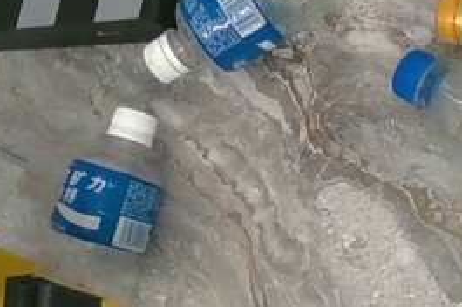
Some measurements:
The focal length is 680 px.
The estimate for the length of the white-capped bottle @ (108, 201) is 93 mm.
The white-capped bottle @ (108, 201) appears at a camera distance of 420 mm.
The distance between the lens and the orange cap @ (454, 0) is 377 mm.
